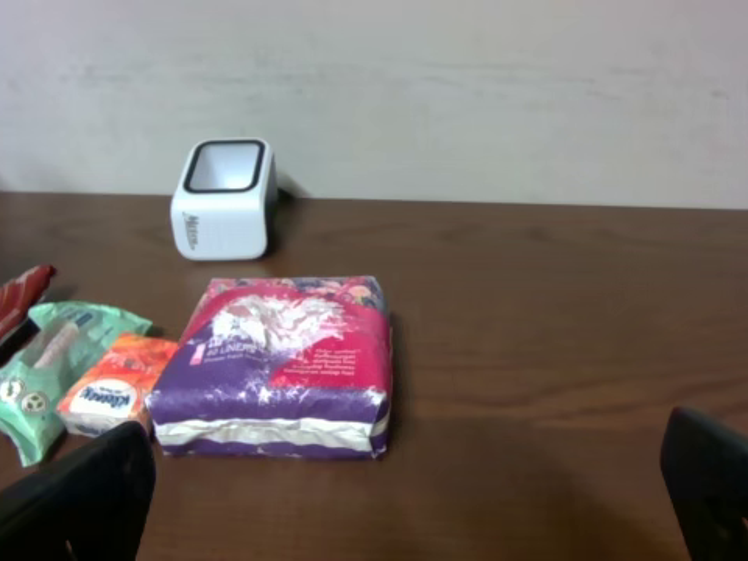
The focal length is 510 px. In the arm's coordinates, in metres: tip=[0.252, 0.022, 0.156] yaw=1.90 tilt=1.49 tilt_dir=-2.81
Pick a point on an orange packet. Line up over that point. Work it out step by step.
Orange packet: at (102, 402)
Going straight down, the gripper lands: below the image
Gap right in the image ≈ -0.173 m
Gap up in the image ≈ 0.147 m
Image right, in the arm's axes = (cos(yaw), sin(yaw)) = (cos(1.90), sin(1.90)) = (-0.323, 0.946)
Image up, in the arm's axes = (-sin(yaw), cos(yaw)) = (-0.946, -0.323)
Move = gap right × image right + gap up × image up = -0.173 × (-0.323, 0.946) + 0.147 × (-0.946, -0.323) = (-0.083, -0.211) m
Goal = tip + move = (0.252, 0.022) + (-0.083, -0.211) = (0.169, -0.189) m
Distance to move = √((-0.083)² + (-0.211)²) = 0.227 m
Already lined up (within 0.02 m)? 0.227 ≥ 0.02, so no
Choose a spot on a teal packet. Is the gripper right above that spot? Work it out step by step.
Teal packet: at (8, 395)
Going straight down, the gripper lands: below the image
Gap right in the image ≈ -0.228 m
Gap up in the image ≈ 0.150 m
Image right, in the arm's axes = (cos(yaw), sin(yaw)) = (cos(1.90), sin(1.90)) = (-0.323, 0.946)
Image up, in the arm's axes = (-sin(yaw), cos(yaw)) = (-0.946, -0.323)
Move = gap right × image right + gap up × image up = -0.228 × (-0.323, 0.946) + 0.150 × (-0.946, -0.323) = (-0.068, -0.264) m
Goal = tip + move = (0.252, 0.022) + (-0.068, -0.264) = (0.184, -0.242) m
Distance to move = √((-0.068)² + (-0.264)²) = 0.273 m
Lined up (within 0.02 m)? 0.273 ≥ 0.02, so no
